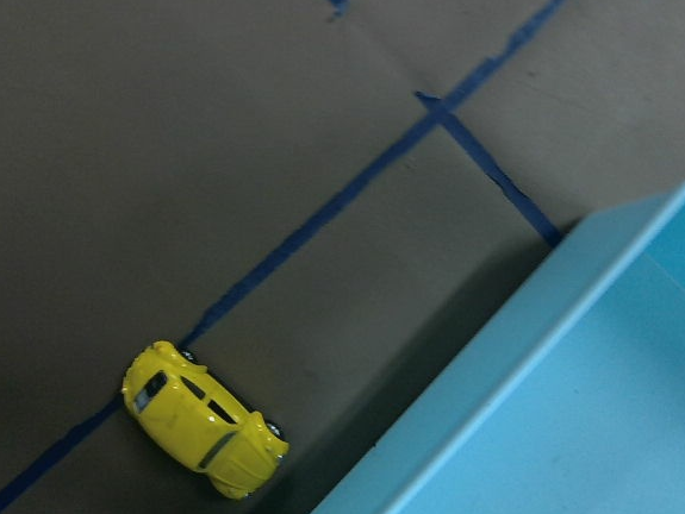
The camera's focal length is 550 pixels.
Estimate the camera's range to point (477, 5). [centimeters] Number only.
33.1
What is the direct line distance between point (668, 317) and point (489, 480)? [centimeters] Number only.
15.0
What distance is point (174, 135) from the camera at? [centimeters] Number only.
33.0
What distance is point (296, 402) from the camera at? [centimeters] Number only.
33.9
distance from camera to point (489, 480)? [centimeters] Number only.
34.4
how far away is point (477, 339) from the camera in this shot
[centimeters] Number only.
33.1
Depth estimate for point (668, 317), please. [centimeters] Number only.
34.4
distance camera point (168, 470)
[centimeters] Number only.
33.8
